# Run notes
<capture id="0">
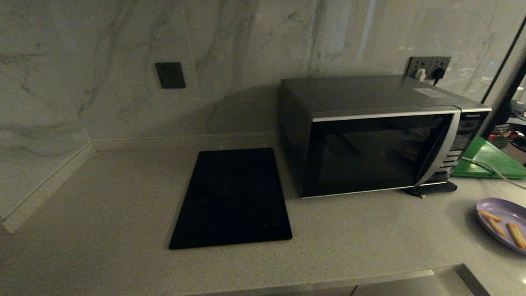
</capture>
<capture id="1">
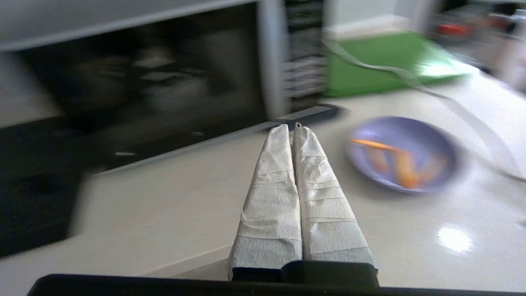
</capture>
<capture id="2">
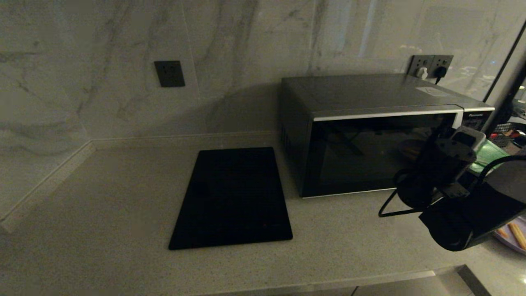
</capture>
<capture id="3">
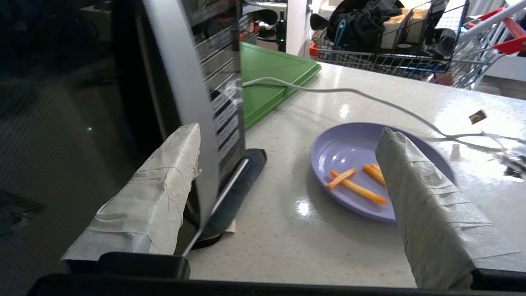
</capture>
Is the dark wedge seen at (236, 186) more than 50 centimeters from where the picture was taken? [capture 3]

No.

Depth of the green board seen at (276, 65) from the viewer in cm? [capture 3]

57.7 centimeters or so.

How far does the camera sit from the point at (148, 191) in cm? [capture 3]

Depth: 8.4 centimeters.

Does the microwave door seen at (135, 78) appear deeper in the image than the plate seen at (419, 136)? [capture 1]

No.

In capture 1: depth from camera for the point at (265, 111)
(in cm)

Close to 55.3 centimeters.

